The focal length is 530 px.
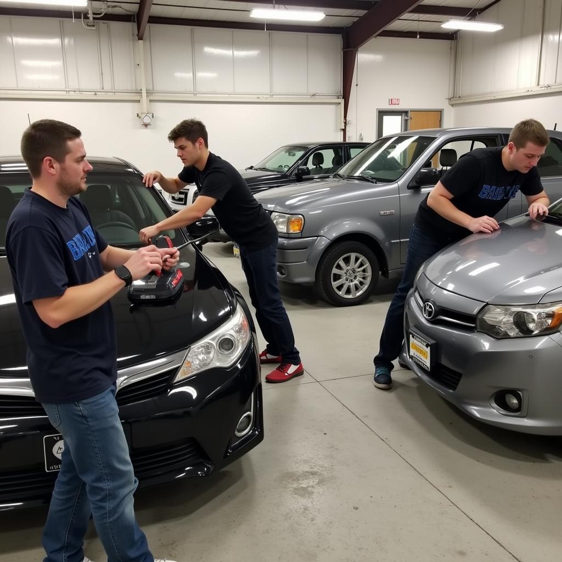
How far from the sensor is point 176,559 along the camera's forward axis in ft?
6.63

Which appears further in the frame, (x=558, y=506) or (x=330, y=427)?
(x=330, y=427)

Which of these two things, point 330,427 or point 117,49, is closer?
point 330,427

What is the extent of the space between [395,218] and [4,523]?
4.07 meters

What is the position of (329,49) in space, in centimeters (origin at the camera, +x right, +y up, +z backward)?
(123, 587, -1343)

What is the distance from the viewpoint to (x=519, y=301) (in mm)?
2426

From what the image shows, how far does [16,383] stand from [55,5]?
994 cm

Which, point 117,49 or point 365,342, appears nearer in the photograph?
point 365,342

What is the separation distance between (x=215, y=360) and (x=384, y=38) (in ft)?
45.4

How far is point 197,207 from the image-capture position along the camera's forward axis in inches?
112

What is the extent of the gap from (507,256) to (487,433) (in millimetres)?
970

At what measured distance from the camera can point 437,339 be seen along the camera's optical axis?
2693mm

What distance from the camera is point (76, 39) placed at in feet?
37.4

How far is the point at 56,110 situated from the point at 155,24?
2920mm

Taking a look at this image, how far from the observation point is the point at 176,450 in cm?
204

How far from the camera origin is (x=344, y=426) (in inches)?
118

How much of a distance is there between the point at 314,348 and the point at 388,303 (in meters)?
1.48

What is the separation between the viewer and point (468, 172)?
3.04 m

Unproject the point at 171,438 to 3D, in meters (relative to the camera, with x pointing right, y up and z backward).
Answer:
(-0.41, -0.59, -1.98)

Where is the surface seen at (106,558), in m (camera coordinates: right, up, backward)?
(-0.67, -1.07, -2.03)

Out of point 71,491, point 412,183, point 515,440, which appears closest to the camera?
point 71,491

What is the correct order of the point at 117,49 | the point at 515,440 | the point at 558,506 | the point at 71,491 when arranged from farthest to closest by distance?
the point at 117,49 → the point at 515,440 → the point at 558,506 → the point at 71,491

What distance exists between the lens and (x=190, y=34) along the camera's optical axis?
478 inches
